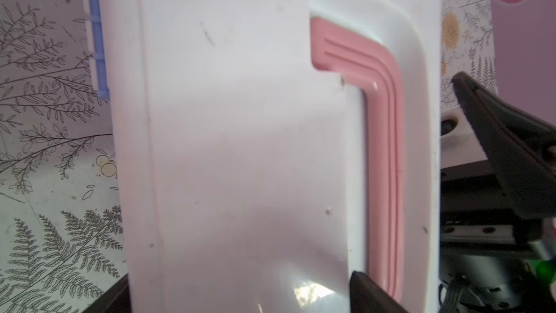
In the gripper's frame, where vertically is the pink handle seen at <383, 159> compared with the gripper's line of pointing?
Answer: About 4.5 centimetres up.
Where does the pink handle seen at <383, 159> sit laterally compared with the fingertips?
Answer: I'd say 6.2 centimetres to the right.
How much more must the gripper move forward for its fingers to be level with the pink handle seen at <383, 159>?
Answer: About 2.3 centimetres.
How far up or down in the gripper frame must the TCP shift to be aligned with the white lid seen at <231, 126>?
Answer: 6.6 centimetres up in the tool frame.
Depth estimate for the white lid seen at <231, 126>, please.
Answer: Estimated at 6.7 centimetres.
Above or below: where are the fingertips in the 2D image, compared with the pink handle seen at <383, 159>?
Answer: The fingertips appear below the pink handle seen at <383, 159> in the 2D image.
